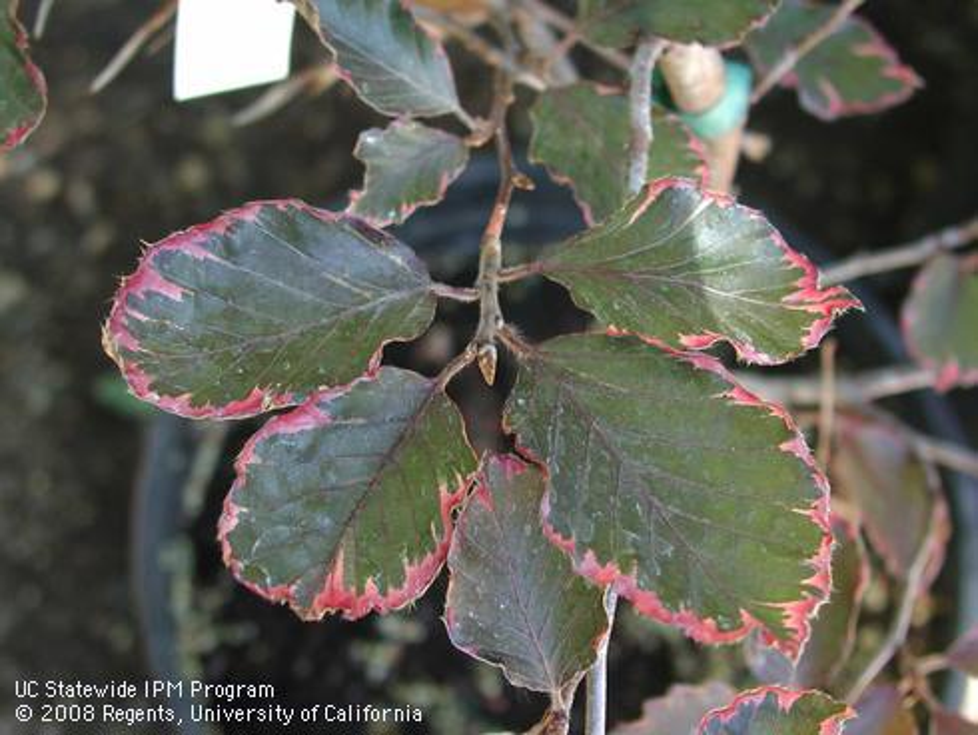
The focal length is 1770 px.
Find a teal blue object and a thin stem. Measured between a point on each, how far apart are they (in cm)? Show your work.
Teal blue object: at (721, 108), depth ≈ 46.1 cm
Thin stem: at (641, 110), depth ≈ 38.2 cm
Offset in the image plane ≈ 3.0 cm
Depth offset = 46.1 - 38.2 = 7.9 cm
Total distance = √(offset in the image plane² + depth offset²) = √(3.0² + 7.9²) = 8.5 cm
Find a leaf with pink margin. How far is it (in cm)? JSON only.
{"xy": [264, 308], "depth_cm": 34.6}
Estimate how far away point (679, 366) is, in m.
0.347
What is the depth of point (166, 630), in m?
0.616
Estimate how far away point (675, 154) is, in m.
0.417
